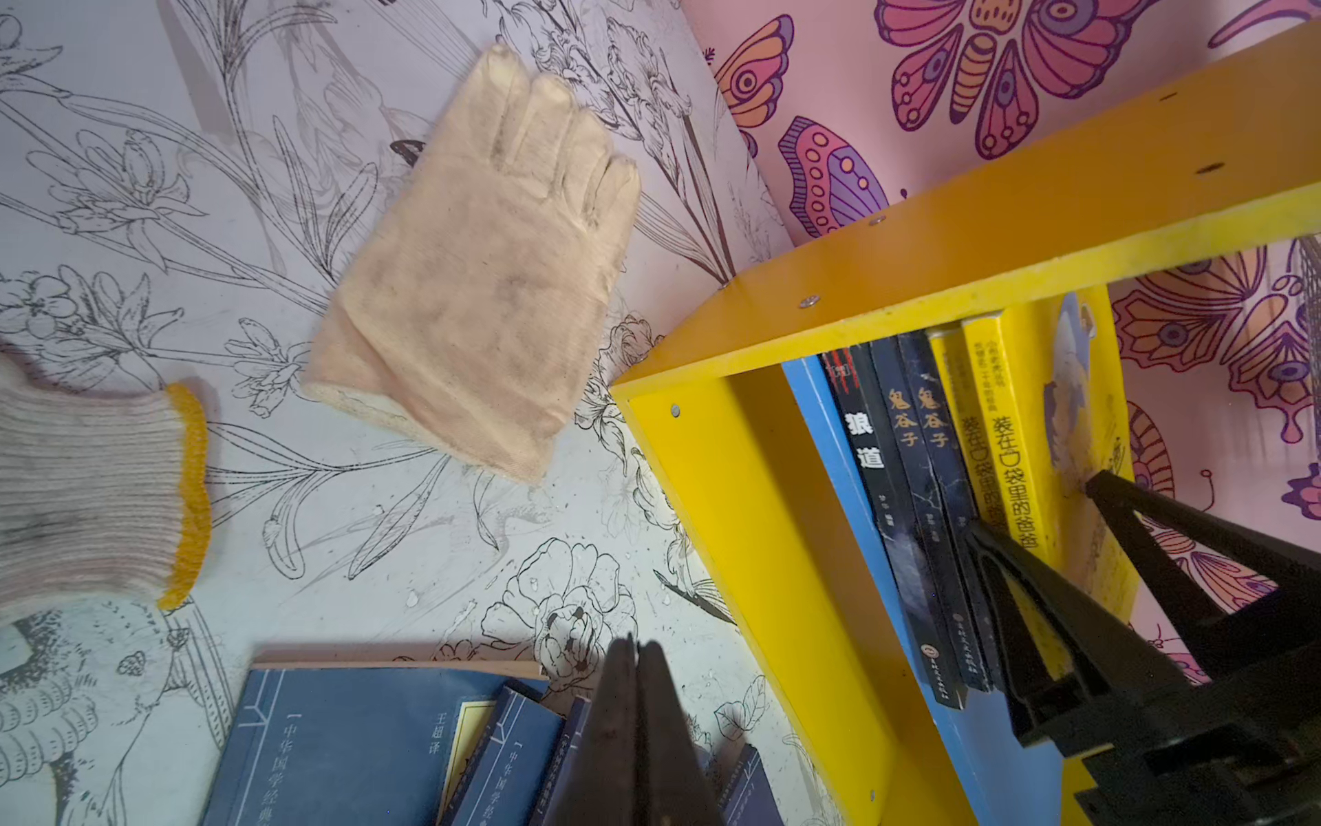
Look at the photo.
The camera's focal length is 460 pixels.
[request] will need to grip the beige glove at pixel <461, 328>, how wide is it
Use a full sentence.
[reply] The width of the beige glove at pixel <461, 328> is 13.3 cm.
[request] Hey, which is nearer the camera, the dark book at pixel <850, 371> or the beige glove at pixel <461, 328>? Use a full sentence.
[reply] Of the dark book at pixel <850, 371> and the beige glove at pixel <461, 328>, nearest the camera position is the dark book.
